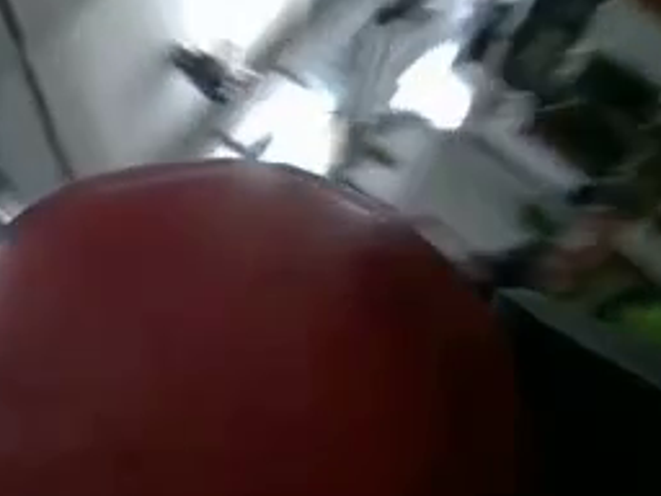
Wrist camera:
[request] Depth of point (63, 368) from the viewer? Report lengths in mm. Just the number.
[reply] 76
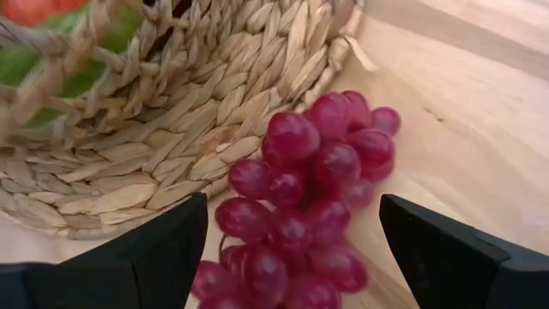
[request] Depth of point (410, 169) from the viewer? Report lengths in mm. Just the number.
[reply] 139
